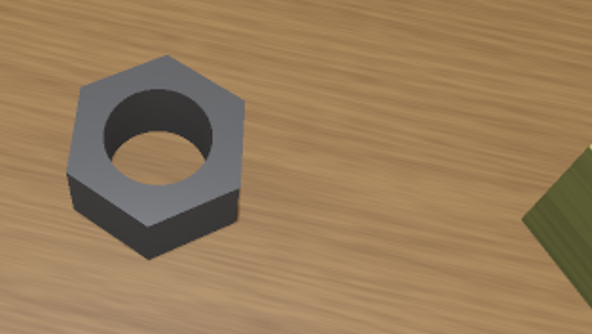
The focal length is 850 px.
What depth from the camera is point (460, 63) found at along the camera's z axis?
0.24 meters

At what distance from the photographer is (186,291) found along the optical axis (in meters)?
0.20

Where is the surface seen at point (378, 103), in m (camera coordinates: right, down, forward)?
(0.021, -0.017, 0.227)

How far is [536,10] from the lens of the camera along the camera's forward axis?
248 millimetres

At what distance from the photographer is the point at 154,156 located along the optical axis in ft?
0.69

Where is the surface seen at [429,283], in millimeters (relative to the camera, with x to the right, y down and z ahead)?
(30, 27, 206)

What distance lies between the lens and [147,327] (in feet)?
0.63

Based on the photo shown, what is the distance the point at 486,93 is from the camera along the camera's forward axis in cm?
23.3

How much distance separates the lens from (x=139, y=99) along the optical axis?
197 mm

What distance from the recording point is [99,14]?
22.7 cm
